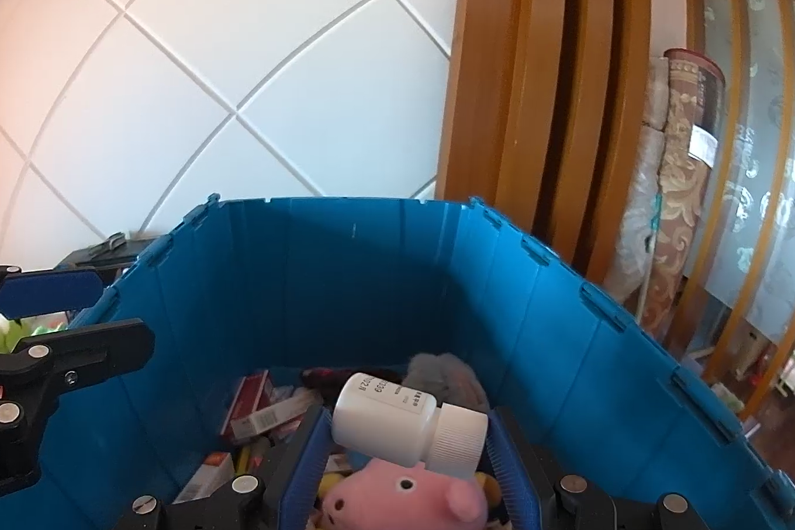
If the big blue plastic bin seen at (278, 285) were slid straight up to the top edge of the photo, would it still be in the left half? yes
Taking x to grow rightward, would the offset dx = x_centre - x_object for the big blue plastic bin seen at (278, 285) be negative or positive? positive
